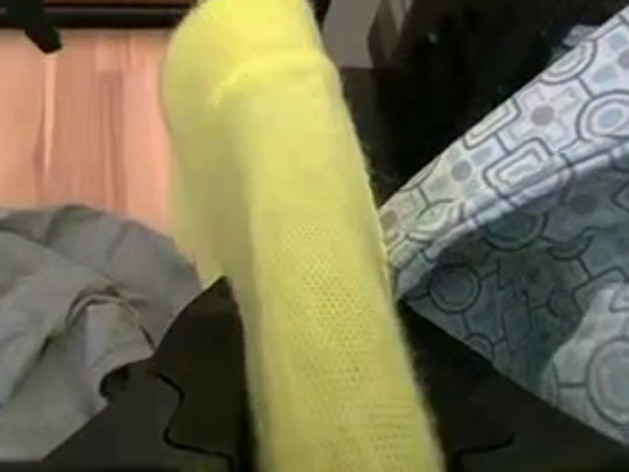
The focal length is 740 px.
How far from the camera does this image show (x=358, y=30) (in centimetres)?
176.8

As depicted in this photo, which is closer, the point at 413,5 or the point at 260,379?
the point at 260,379

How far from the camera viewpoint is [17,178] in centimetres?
54.9

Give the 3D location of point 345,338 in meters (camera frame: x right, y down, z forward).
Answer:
(0.003, 0.010, 0.074)

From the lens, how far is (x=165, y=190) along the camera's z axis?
0.577 meters

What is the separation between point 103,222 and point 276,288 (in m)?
0.488

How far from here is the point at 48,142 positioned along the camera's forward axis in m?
0.573

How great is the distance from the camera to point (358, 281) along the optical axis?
7.8 cm

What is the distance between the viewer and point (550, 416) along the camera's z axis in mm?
69

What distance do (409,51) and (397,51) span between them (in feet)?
0.240

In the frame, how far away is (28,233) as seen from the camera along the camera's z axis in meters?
0.518

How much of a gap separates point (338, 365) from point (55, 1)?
2.151ft

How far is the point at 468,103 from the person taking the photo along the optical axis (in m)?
1.299

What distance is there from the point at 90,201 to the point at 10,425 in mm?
183

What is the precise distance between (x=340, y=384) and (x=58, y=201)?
20.40 inches

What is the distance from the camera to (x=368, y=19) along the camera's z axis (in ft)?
5.924

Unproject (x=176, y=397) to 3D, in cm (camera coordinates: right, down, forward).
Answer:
(-1.3, 1.5, 6.7)

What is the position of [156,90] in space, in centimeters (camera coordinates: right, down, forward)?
(-13.9, -12.8, 62.6)

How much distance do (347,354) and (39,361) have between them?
45.1cm
